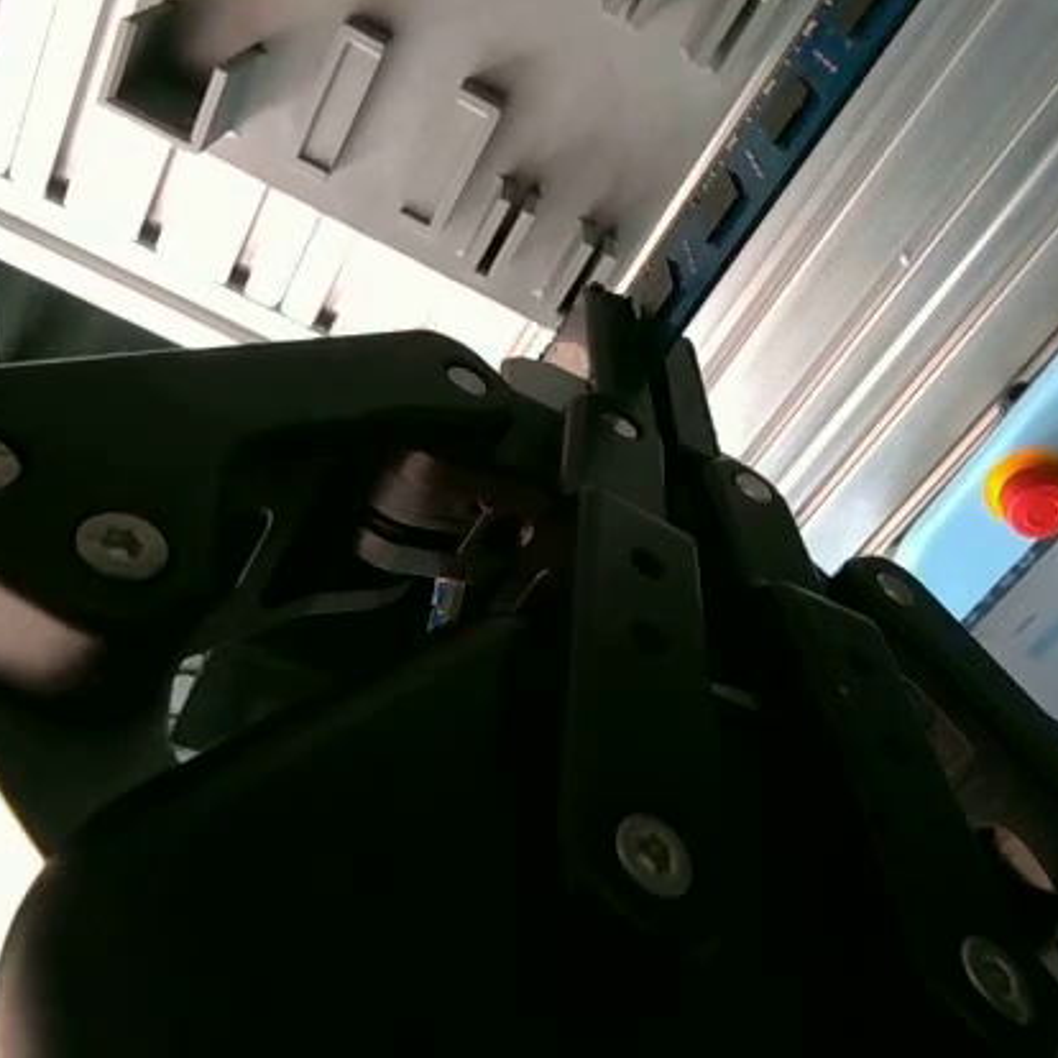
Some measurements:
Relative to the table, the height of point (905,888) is 35 centimetres.
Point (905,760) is 33 centimetres above the table.
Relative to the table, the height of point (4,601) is 34 centimetres.
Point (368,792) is 35 centimetres above the table.
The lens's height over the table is 39 centimetres.
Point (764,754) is 33 centimetres above the table.
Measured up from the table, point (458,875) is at 35 centimetres.
